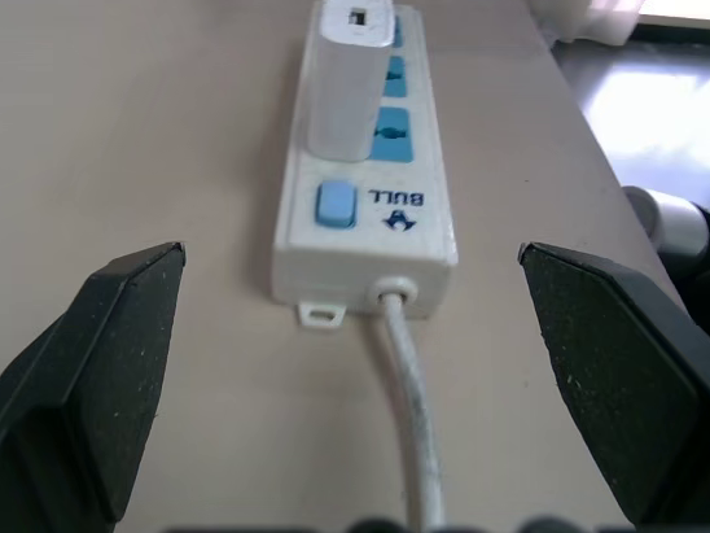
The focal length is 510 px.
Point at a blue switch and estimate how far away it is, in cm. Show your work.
Position in the image: (337, 195)
Edge pixels: (316, 204), (355, 204)
Size in the image = 355 - 316 = 39 px
Physical size ≈ 1.1 cm
Depth = focal length · physical size / size in the image = 510 · 1.1 / 39 = 14.4 cm
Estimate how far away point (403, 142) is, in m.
0.174
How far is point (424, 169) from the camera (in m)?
0.165
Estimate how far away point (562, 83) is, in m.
0.253
